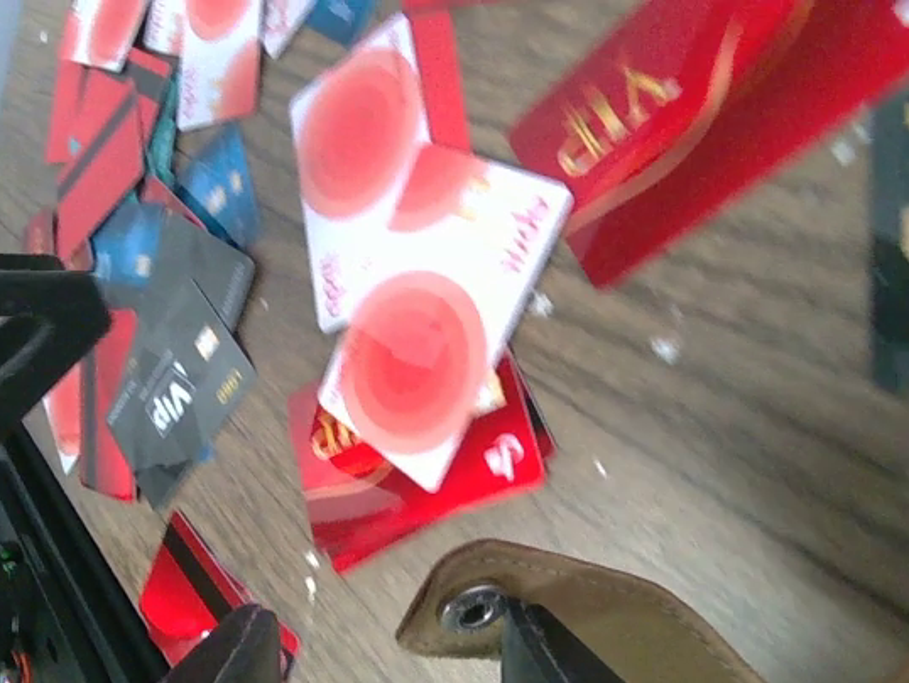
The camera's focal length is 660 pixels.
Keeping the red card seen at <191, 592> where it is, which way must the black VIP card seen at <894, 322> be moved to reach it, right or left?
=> left
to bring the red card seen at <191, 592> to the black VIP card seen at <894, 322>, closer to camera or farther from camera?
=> closer
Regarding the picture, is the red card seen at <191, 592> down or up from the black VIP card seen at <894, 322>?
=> down
